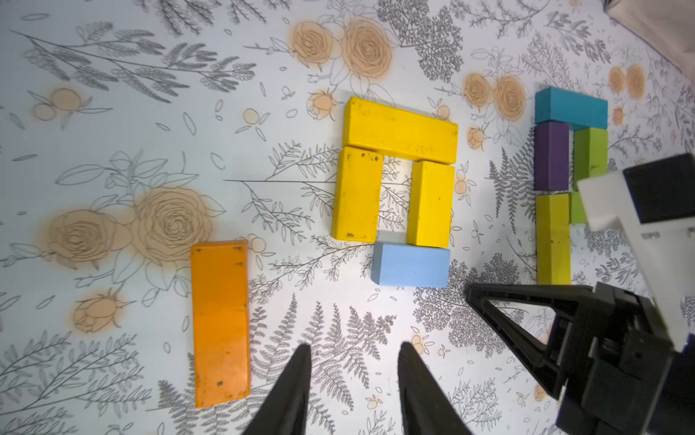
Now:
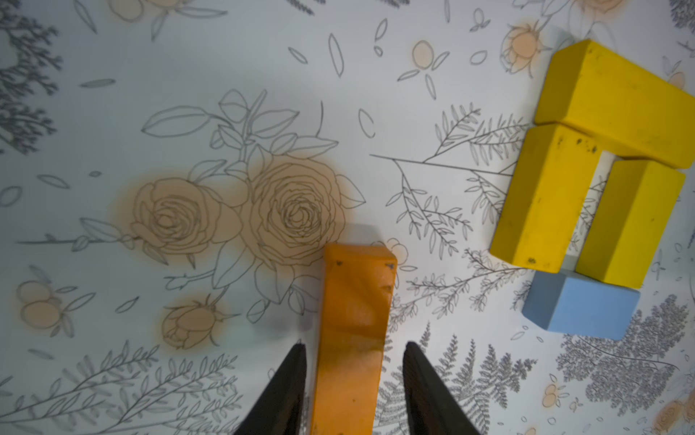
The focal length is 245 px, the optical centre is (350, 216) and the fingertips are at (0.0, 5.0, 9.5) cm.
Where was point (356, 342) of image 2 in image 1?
[221, 308]
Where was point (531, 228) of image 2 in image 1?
[343, 213]
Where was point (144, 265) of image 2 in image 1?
[58, 271]
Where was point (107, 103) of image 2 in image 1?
[30, 169]
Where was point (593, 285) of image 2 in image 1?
[406, 247]
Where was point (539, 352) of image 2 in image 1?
[396, 308]
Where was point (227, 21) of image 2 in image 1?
[112, 113]
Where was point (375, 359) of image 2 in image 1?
[240, 320]
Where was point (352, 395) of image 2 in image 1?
[225, 349]
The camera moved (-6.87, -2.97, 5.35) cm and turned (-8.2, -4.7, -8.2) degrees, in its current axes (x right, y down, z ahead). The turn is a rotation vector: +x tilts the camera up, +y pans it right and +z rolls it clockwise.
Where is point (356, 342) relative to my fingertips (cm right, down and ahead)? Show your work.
Match in image 1: (221, 308)
Lens distortion: small
With the camera's turn undone = (221, 308) rotated by (8.2, 4.7, 8.2) degrees = (241, 251)
Shift in x = 241 - 356 = -115 px
Pixels from centre = 241 - 350 = -109 px
Depth = (focal length * move right - pixels from centre * move ahead) / shift = (245 * (-6.87) - (-109) * 5.35) / (-115) = (-1683.15 - (-583.15)) / (-115) = -1100 / (-115) = 9.6 cm
Right of the camera ~ 0.2 cm
Down from the camera ~ 4.6 cm
From the fingertips = (right, down, depth) - fingertips = (0.2, 4.6, 9.6) - (0.0, 5.0, 9.5) = (0.2, -0.4, 0.1) cm
Between the fingers? yes
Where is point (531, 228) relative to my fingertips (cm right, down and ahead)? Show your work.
Match in image 1: (343, 213)
Lens distortion: small
With the camera's turn undone = (343, 213) rotated by (8.2, 4.7, 8.2) degrees = (366, 178)
Shift in x = 366 - 531 = -165 px
Pixels from centre = 366 - 350 = 16 px
Depth = (focal length * move right - pixels from centre * move ahead) / shift = (245 * (-6.87) - 16 * 5.35) / (-165) = (-1683.15 - 85.6) / (-165) = -1768.75 / (-165) = 10.7 cm
Right of the camera = (x - centre x) * depth / focal length = (531 - 350) * 10.7 / 245 = 7.9 cm
Down from the camera = (y - centre y) * depth / focal length = (228 - 216) * 10.7 / 245 = 0.5 cm
From the fingertips = (right, down, depth) - fingertips = (7.9, 0.5, 10.7) - (0.0, 5.0, 9.5) = (7.9, -4.5, 1.2) cm
Between the fingers? no
